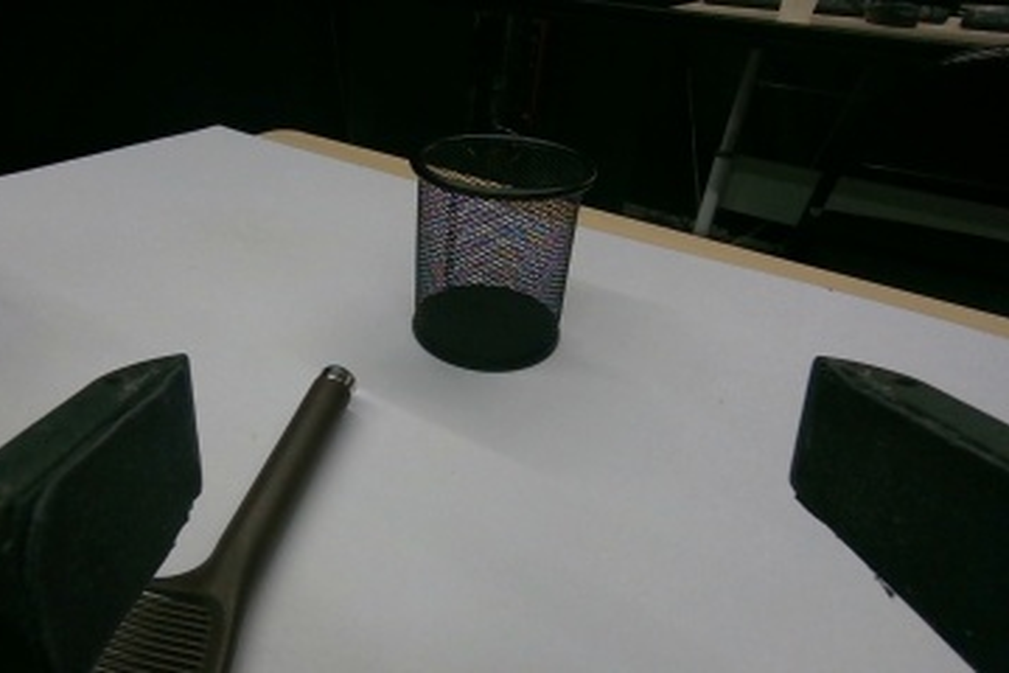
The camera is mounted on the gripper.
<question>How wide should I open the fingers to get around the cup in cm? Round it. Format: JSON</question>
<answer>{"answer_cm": 8}</answer>
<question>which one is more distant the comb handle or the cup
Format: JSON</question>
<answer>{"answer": "cup"}</answer>
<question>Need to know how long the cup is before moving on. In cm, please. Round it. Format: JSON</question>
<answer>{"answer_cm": 13}</answer>
